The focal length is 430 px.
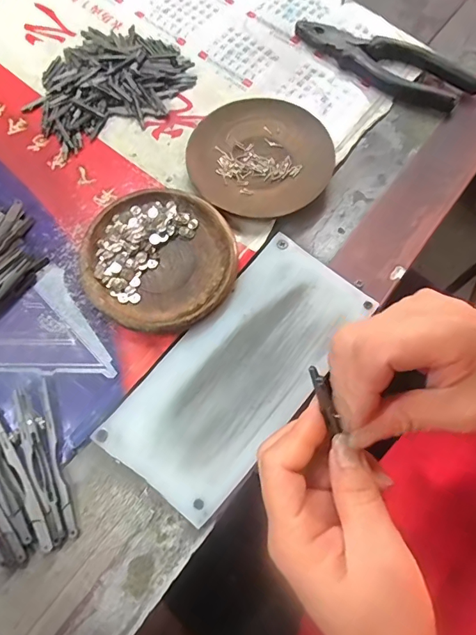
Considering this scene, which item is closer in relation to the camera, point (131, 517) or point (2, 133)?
point (131, 517)

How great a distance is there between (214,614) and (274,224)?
38.1 centimetres

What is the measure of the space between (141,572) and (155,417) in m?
0.093

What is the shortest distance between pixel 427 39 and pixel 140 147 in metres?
0.294

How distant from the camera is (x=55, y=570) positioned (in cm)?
26.7

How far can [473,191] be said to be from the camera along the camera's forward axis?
1153 millimetres

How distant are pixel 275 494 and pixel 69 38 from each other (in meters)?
0.440

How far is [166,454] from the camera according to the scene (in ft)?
0.924

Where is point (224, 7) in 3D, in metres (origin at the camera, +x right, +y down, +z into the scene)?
(-0.013, -0.303, 0.426)

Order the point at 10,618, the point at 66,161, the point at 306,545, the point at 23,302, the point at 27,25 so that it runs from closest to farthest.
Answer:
the point at 306,545 < the point at 10,618 < the point at 23,302 < the point at 66,161 < the point at 27,25

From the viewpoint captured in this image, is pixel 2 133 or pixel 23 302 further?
pixel 2 133

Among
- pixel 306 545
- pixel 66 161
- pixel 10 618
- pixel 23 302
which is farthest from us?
pixel 66 161

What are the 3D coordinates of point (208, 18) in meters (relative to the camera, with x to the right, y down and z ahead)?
(-0.028, -0.290, 0.421)

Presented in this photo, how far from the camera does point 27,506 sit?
10.54 inches

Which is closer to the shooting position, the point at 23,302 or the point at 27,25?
the point at 23,302

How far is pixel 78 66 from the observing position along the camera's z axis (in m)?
0.392

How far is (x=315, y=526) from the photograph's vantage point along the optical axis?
203mm

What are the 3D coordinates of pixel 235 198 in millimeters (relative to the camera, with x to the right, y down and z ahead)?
(-2, -95, 346)

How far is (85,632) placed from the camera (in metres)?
0.255

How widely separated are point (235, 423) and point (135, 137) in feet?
0.842

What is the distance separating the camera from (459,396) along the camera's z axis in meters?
0.204

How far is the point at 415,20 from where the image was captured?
0.419m

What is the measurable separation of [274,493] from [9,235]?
0.268 metres
